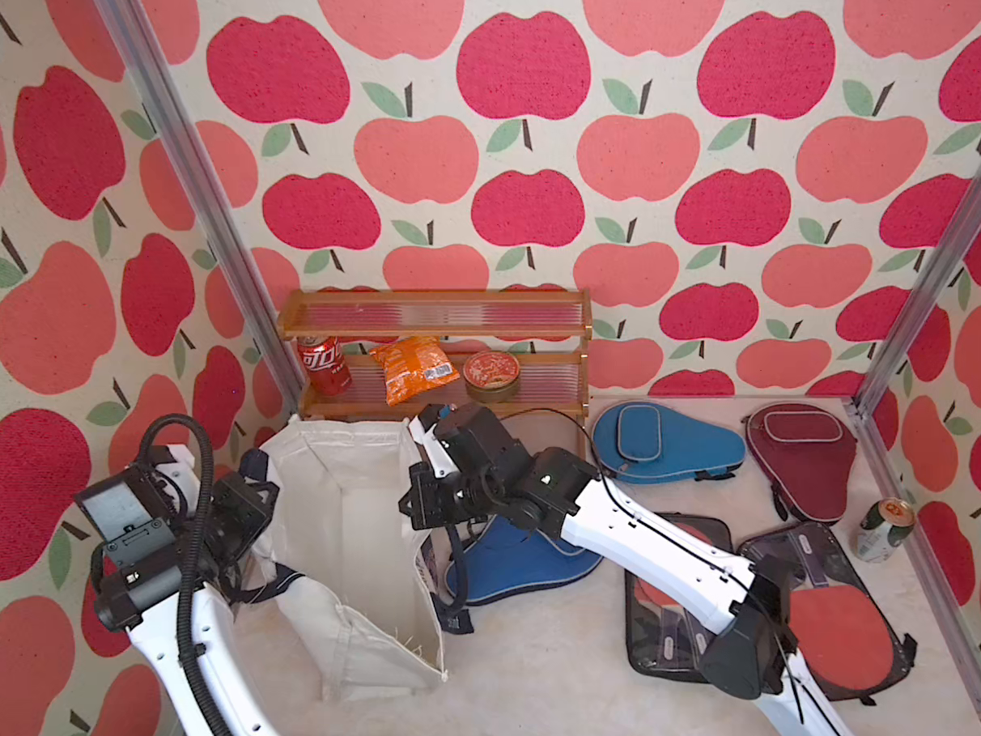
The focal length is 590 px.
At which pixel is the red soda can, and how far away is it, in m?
(323, 359), 0.957 m
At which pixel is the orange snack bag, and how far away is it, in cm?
(413, 366), 100.6 cm
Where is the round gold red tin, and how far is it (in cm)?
(490, 377), 100.3 cm
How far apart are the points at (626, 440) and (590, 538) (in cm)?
55.6
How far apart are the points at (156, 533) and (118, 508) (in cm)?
3.7
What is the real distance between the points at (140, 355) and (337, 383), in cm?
28.8
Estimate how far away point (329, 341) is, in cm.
95.4
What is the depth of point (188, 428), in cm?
56.3
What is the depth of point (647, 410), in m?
1.163
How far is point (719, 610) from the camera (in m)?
0.529
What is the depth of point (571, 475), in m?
0.592
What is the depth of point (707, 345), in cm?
118.2
